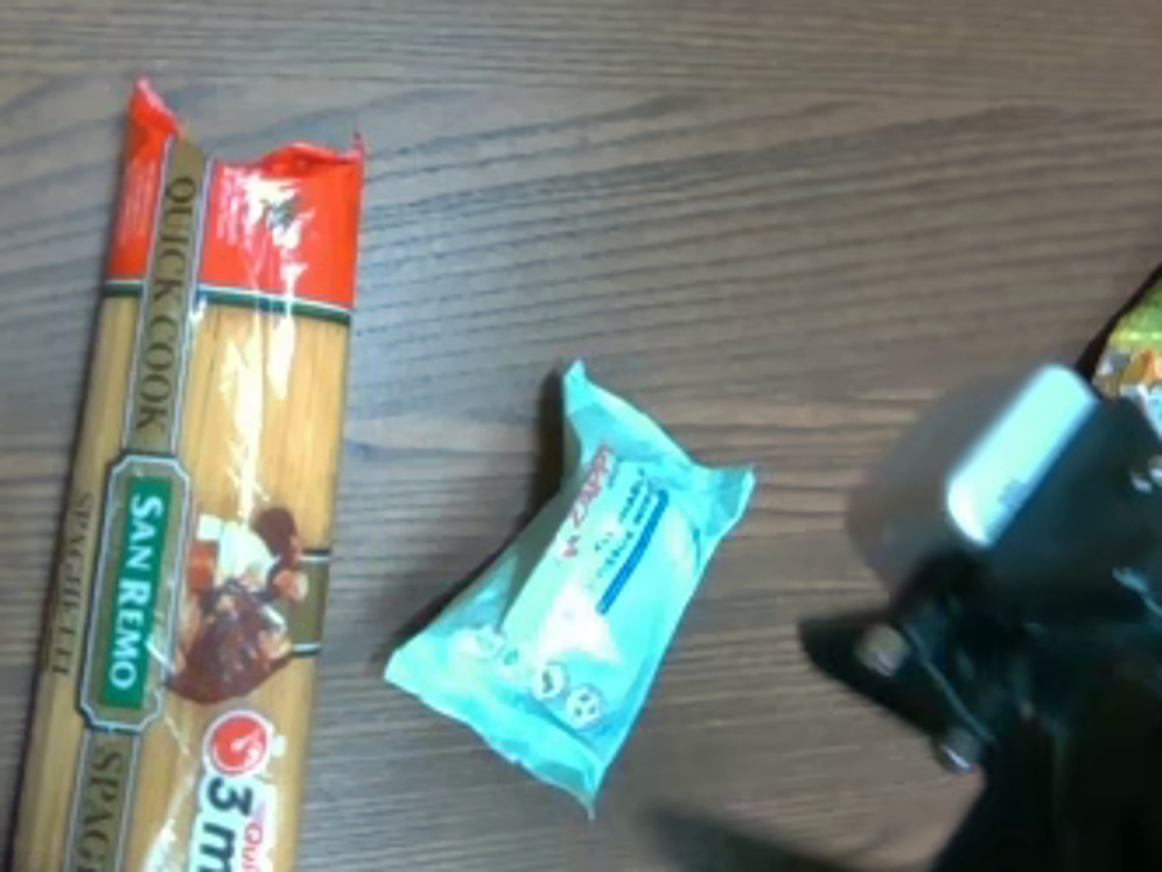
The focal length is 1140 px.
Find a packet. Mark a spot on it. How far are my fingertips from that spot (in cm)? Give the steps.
Where the fingertips would meet: pixel (435, 706), depth ≈ 9.5 cm
Packet: pixel (530, 663), depth ≈ 36.8 cm
Ahead = object depth − fingertip depth = 36.8 − 9.5 = 27.3 cm
Right of the fingertips ≈ 2.8 cm
Down from the fingertips ≈ 8.3 cm
Straight-line distance = √(ahead² + right² + down²) = √(27.3² + 2.8² + 8.3²) = 28.7 cm
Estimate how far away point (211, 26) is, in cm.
40.4
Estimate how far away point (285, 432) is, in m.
0.36
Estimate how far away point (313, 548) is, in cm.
35.6
